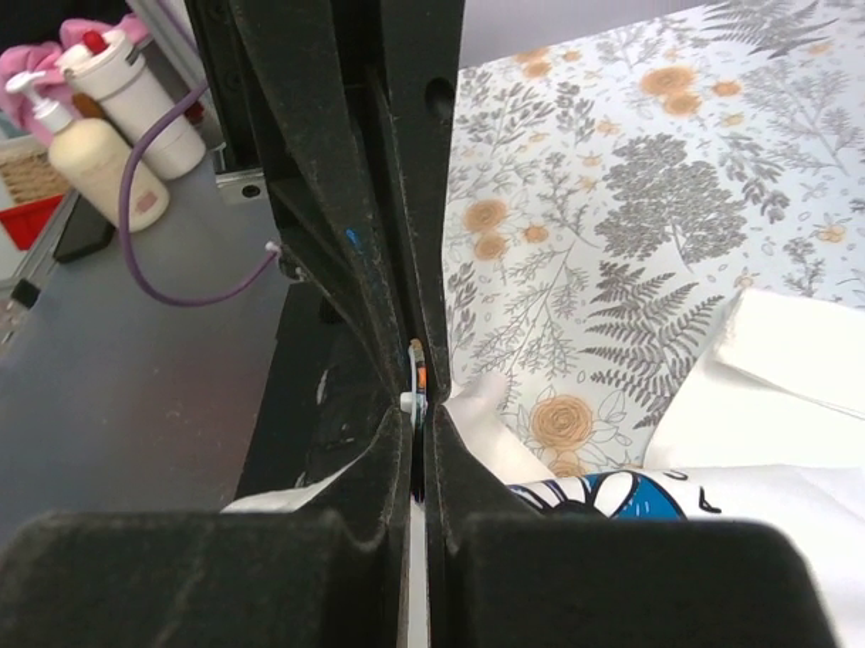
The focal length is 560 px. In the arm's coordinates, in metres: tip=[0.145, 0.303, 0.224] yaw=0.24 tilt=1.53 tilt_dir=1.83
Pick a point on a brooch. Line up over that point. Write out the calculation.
Brooch: pixel (415, 381)
Where the gripper would land: (539, 599)
Gap right in the image ≈ 0.001 m
Gap up in the image ≈ 0.008 m
Image right, in the arm's axes = (cos(yaw), sin(yaw)) = (cos(0.24), sin(0.24)) = (0.971, 0.238)
Image up, in the arm's axes = (-sin(yaw), cos(yaw)) = (-0.238, 0.971)
Move = gap right * image right + gap up * image up = 0.001 * (0.971, 0.238) + 0.008 * (-0.238, 0.971) = (-0.001, 0.008) m
Target = tip + move = (0.145, 0.303) + (-0.001, 0.008) = (0.144, 0.311) m
Distance to move = sqrt((-0.001)^2 + 0.008^2) = 0.008 m
Lined up before moving (within 0.02 m)? 0.008 < 0.02, so yes
